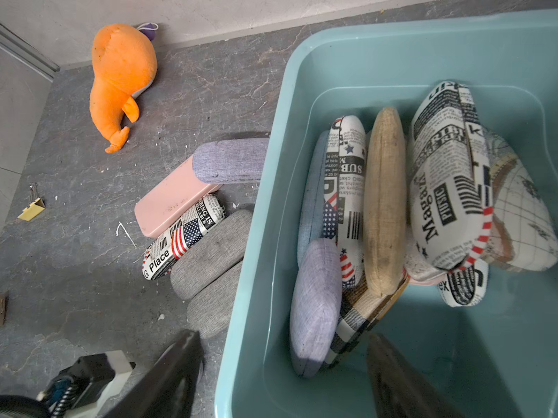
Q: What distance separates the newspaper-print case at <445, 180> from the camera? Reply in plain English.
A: Somewhere near 149 mm.
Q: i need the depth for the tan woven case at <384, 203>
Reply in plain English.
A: Depth: 186 mm.
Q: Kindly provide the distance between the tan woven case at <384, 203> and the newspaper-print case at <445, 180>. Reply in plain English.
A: About 45 mm.
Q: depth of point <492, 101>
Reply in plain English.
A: Close to 209 mm.
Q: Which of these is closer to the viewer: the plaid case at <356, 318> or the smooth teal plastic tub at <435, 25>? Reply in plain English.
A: The smooth teal plastic tub sits closer.
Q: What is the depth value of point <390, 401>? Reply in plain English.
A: Estimated at 78 mm.
